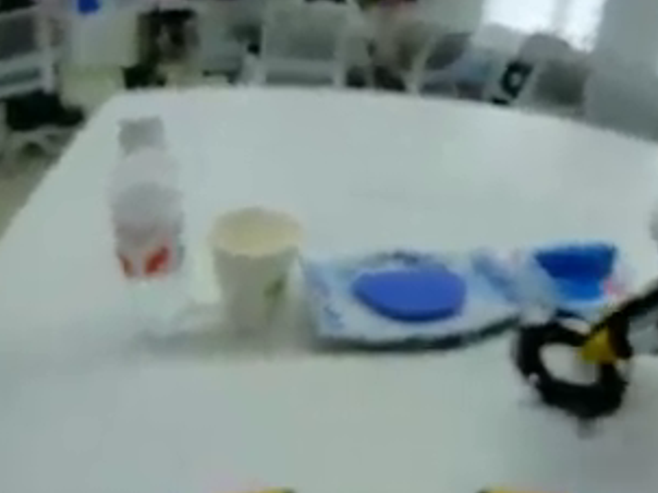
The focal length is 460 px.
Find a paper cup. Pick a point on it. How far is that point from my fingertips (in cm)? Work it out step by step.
Where the fingertips would meet: at (375, 481), depth ~ 12.4 cm
Paper cup: at (253, 241), depth ~ 33.9 cm
Ahead = object depth - fingertip depth = 33.9 - 12.4 = 21.5 cm
Right of the fingertips ~ -9.6 cm
Down from the fingertips ~ -9.7 cm
Straight-line distance = sqrt(ahead**2 + right**2 + down**2) = sqrt(21.5**2 + (-9.6)**2 + (-9.7)**2) = 25.5 cm
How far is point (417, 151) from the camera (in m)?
0.78
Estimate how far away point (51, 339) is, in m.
0.31
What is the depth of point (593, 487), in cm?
29.1
